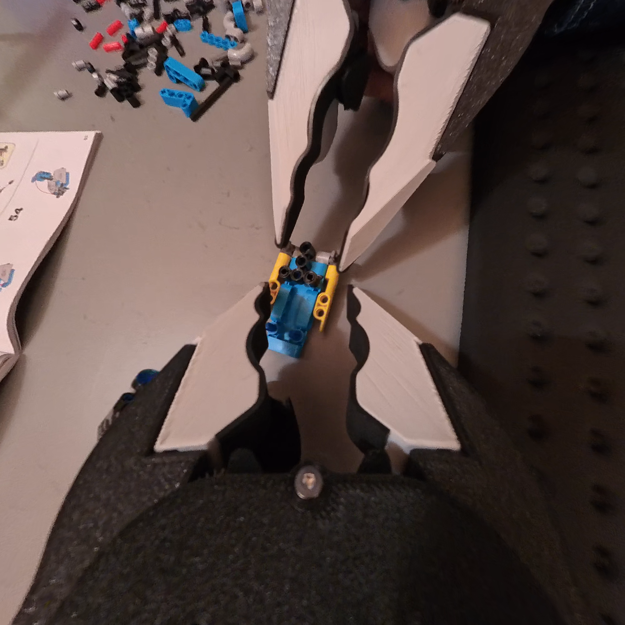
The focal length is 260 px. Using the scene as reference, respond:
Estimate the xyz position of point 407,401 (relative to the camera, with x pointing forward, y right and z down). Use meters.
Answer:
(0.072, 0.026, 0.025)

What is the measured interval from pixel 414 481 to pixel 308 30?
15.3 centimetres

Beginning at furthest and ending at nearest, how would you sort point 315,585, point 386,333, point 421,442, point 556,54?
point 556,54 > point 386,333 > point 421,442 > point 315,585

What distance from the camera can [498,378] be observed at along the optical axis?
123 millimetres

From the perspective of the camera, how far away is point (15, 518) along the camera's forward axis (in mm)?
150

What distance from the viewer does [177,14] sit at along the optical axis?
0.770 ft

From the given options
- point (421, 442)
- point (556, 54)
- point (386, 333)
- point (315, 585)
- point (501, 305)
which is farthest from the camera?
point (556, 54)

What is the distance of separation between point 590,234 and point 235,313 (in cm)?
17.7

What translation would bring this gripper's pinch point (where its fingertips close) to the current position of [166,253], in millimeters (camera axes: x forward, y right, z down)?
(30, -102, -27)

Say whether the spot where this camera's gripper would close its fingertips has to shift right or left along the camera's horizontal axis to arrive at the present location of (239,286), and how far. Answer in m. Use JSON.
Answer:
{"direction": "left", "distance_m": 0.048}

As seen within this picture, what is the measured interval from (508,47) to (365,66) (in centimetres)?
5.8

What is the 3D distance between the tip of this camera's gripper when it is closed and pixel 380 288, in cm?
4.1

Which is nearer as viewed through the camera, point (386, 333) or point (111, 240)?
point (386, 333)

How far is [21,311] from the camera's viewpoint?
7.28 inches

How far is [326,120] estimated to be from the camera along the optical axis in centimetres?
13.7

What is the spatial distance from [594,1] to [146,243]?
0.983 ft

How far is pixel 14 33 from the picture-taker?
0.267 metres

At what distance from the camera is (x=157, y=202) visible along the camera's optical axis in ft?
0.638

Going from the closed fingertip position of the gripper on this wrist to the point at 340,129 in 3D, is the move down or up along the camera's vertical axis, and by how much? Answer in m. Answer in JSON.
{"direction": "up", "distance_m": 0.119}

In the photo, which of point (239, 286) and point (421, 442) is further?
point (239, 286)

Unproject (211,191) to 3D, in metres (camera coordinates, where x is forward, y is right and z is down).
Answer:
(0.191, -0.074, -0.088)

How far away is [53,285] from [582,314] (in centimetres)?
31.9

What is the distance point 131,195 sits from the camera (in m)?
0.199

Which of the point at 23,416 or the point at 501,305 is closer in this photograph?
the point at 501,305

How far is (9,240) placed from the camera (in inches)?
7.53

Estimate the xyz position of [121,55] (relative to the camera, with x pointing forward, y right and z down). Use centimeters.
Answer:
(24.0, -17.4, -23.5)

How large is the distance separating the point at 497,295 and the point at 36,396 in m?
0.280
